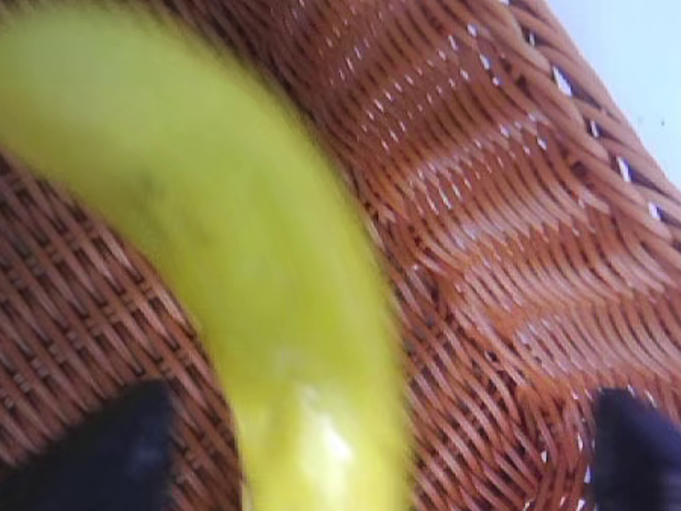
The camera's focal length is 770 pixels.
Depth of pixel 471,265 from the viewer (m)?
0.217 m.
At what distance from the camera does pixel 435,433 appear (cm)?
23.4 cm.
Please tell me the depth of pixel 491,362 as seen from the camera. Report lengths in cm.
23.9 cm.
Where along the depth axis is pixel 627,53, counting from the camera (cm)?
27.8 cm.
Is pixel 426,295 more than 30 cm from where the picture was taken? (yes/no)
No.
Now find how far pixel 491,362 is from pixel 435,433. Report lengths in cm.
2.8 cm.
